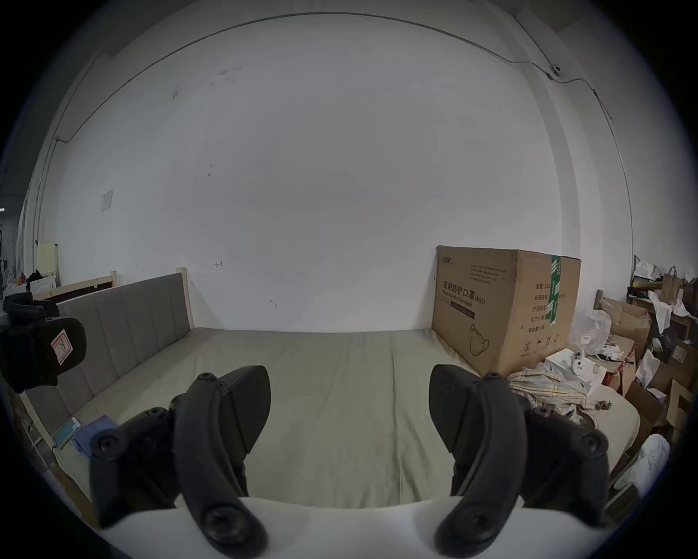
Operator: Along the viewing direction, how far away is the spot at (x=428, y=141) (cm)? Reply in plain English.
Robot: I'd say 98.8cm.
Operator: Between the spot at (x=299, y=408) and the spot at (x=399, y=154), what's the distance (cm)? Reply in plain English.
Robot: Around 126.4cm.
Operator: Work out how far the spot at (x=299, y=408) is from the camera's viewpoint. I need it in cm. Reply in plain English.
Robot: Estimated at 52.7cm.
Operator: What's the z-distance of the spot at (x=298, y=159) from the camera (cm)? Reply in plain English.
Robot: Roughly 97.6cm.
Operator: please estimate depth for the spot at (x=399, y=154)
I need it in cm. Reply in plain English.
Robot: It's roughly 100.3cm from the lens.
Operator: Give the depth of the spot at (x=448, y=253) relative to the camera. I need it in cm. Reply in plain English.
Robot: Depth: 99.1cm.
